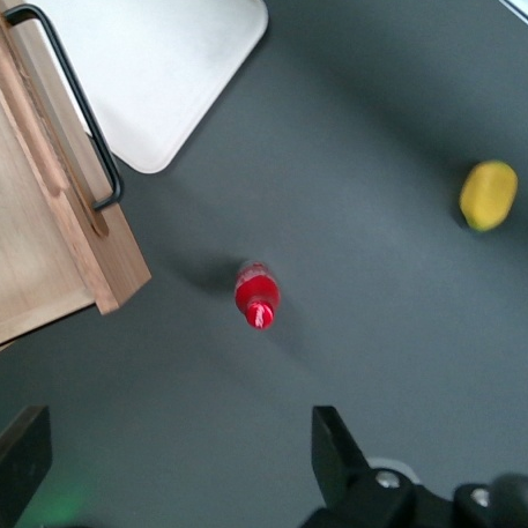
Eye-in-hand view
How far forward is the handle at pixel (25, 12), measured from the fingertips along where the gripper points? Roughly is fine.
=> 8 in along the approach axis.
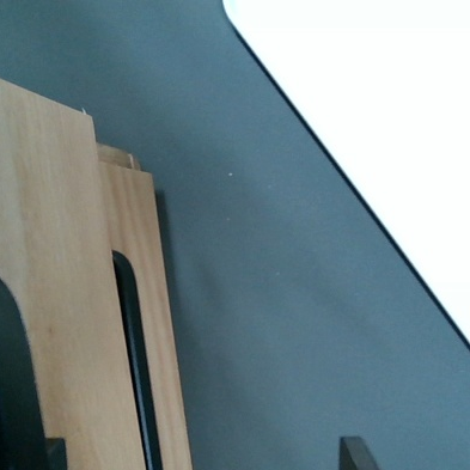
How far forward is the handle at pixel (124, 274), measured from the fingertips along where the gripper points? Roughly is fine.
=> 4 in along the approach axis.
